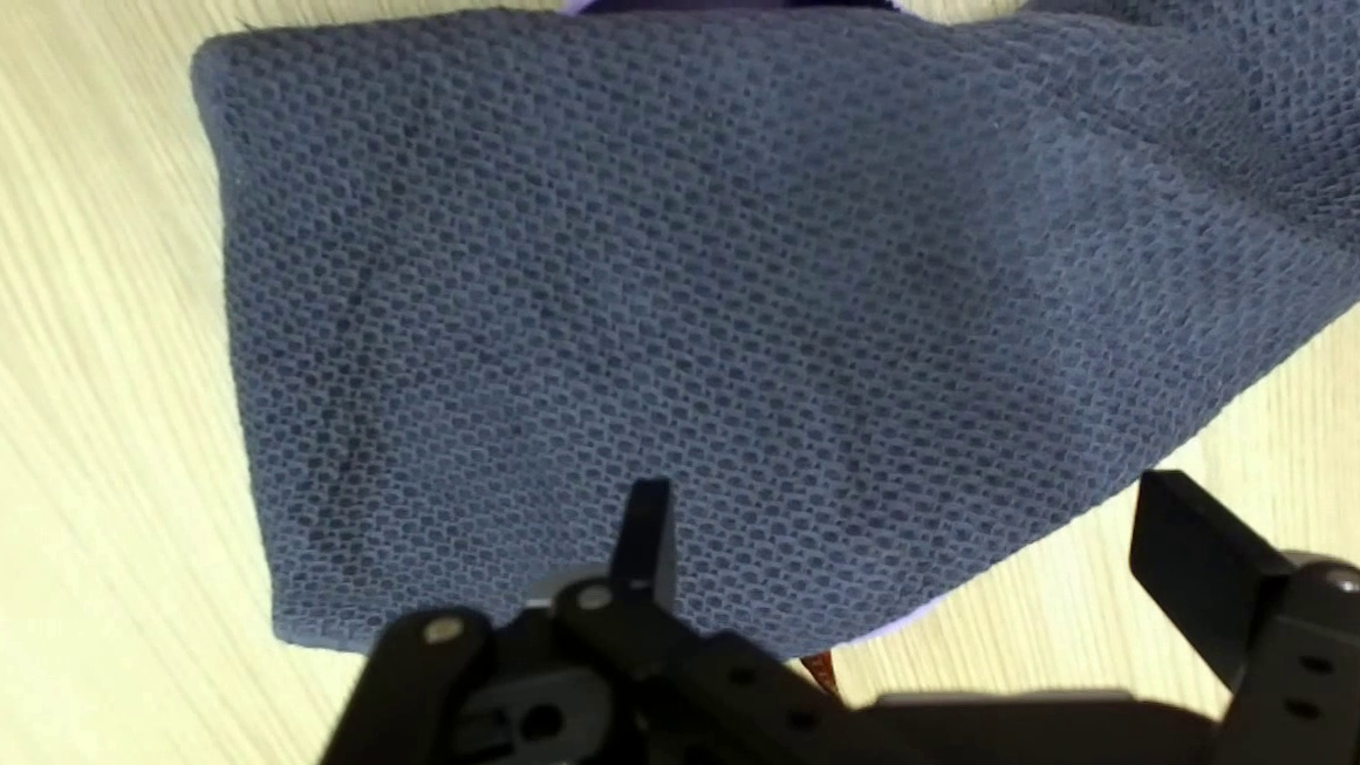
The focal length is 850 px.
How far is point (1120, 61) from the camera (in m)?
0.192
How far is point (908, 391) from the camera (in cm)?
21.5
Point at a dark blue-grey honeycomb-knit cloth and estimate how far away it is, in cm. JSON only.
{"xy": [853, 265], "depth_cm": 20.6}
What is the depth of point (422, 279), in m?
0.229
